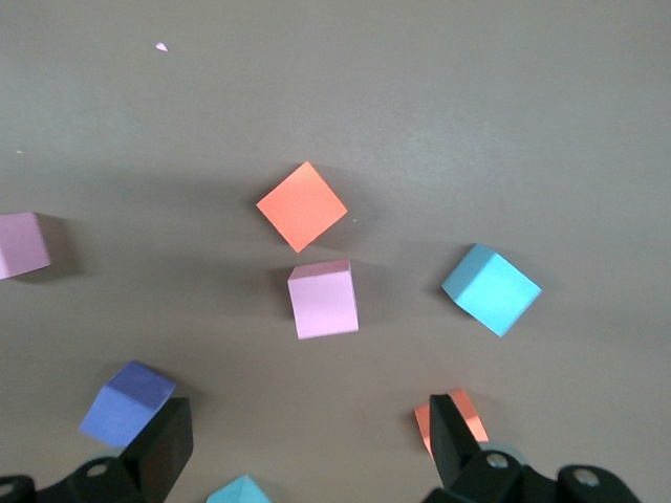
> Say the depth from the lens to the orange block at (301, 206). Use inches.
14.6 in
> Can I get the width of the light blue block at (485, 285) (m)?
0.077 m
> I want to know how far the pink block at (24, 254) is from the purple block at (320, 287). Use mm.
305 mm
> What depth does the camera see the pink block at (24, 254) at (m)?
0.409 m
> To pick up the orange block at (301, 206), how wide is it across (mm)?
60 mm
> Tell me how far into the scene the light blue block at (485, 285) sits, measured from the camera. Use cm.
38.1 cm
